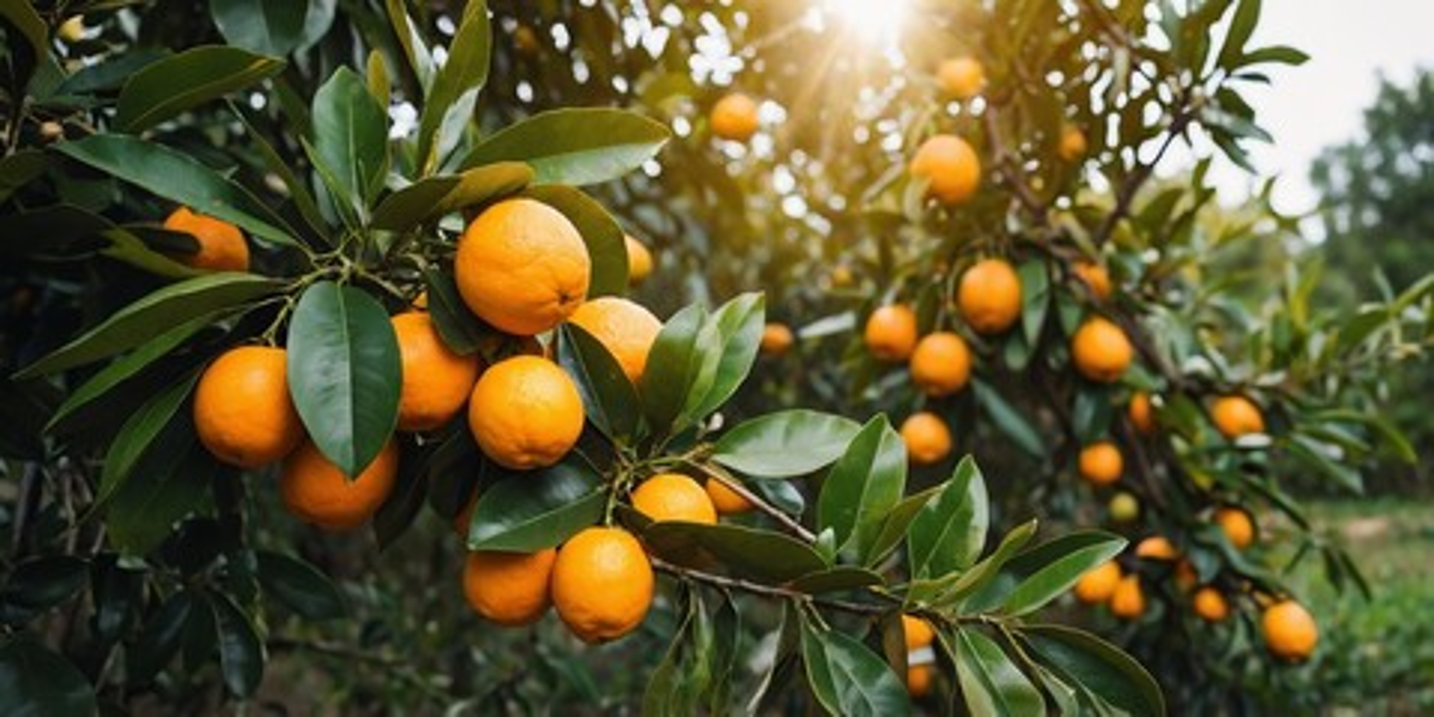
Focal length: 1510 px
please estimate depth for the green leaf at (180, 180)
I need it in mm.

The depth is 800 mm.

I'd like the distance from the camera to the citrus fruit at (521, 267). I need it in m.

Estimated at 0.751 m.

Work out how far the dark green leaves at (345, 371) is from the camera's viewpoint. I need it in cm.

Depth: 74.2 cm.

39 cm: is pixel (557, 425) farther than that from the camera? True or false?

true

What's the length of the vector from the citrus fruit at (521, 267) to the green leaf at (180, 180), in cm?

Straight line: 19.9 cm.

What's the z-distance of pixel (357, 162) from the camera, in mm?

It's 812 mm away.

